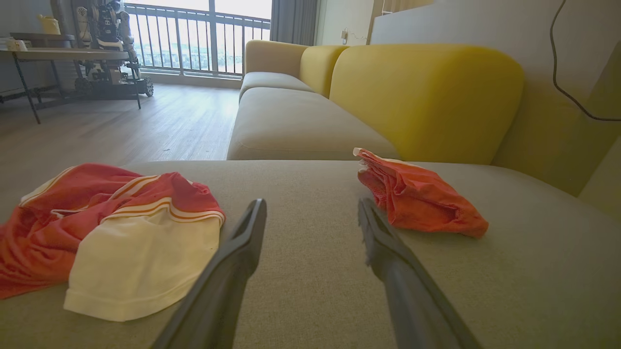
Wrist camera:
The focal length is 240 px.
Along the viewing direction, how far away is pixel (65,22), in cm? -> About 230.0 cm.
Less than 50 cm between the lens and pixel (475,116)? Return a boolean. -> False
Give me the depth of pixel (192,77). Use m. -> I'd say 3.473 m.
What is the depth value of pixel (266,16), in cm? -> The camera is 346.1 cm from pixel (266,16).
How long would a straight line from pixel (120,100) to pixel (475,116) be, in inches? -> approx 119.0 in
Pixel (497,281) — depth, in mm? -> 281 mm from the camera.
